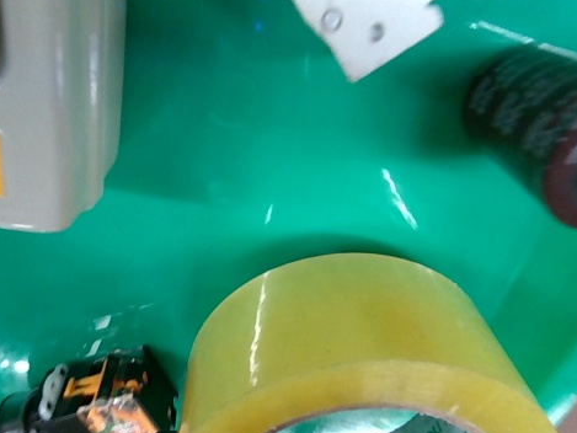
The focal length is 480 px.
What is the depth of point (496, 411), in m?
0.115
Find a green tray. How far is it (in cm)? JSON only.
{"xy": [261, 162], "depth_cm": 14.9}
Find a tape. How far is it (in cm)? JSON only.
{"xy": [364, 349], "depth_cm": 11.2}
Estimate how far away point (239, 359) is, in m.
0.126
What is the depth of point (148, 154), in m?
0.149
